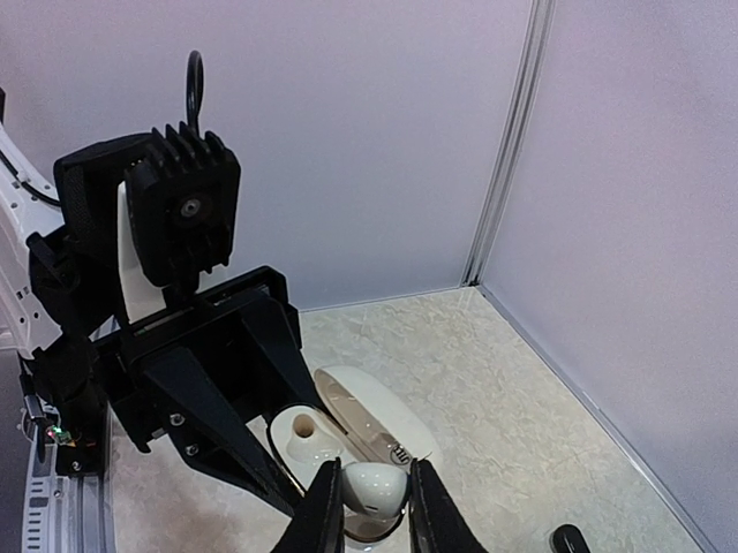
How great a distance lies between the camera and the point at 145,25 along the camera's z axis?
0.38 m

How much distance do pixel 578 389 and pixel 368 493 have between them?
0.66m

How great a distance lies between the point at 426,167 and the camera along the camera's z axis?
0.68 m

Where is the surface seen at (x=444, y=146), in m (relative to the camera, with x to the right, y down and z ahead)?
(0.132, -0.230, 0.673)

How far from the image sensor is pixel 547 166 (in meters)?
0.65

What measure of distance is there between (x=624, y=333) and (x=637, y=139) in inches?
11.83

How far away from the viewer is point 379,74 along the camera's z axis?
55.1 cm

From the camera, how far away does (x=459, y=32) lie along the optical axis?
553 millimetres

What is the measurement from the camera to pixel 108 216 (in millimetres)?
175

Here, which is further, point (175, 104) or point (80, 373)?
point (175, 104)

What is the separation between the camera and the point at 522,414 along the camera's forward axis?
1.808 ft

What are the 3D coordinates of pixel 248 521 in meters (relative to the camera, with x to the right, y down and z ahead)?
(-0.137, 0.276, 0.367)

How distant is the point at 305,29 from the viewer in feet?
1.54

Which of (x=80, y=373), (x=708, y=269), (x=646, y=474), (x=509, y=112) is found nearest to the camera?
(x=80, y=373)

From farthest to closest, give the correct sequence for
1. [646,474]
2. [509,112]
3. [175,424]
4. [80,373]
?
[509,112], [646,474], [80,373], [175,424]

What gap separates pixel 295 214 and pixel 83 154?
465 millimetres

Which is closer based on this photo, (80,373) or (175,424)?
(175,424)

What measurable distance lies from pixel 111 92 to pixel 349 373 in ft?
1.73

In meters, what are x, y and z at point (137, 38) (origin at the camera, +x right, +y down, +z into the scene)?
(-0.303, -0.308, 0.386)

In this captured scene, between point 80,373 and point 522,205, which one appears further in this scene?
point 522,205

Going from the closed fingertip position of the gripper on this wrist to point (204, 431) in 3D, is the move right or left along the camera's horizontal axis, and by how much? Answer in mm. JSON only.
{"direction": "left", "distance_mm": 59}

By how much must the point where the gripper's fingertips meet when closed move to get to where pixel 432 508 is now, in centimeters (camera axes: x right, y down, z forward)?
(1.1, -0.6, -2.5)

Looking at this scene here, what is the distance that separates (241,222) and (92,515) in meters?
0.47

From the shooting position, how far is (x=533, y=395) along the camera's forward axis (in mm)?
584

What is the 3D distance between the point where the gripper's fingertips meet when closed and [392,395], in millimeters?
27

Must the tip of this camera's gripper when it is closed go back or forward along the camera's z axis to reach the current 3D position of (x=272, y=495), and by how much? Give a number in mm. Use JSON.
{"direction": "forward", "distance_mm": 23}

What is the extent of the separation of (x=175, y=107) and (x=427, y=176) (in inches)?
17.32
